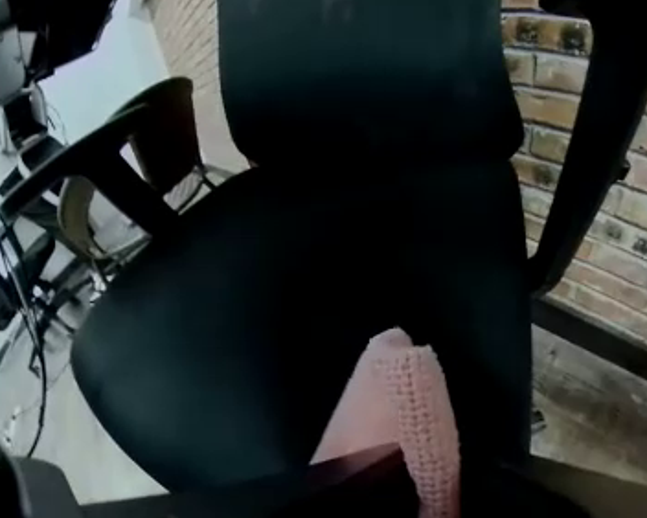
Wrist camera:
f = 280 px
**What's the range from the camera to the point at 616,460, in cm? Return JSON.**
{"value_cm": 23.8}

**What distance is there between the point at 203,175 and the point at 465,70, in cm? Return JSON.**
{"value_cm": 83.7}

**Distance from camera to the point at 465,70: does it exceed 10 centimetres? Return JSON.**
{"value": true}

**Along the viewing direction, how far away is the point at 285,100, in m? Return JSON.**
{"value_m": 0.415}

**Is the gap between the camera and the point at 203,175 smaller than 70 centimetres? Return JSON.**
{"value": false}

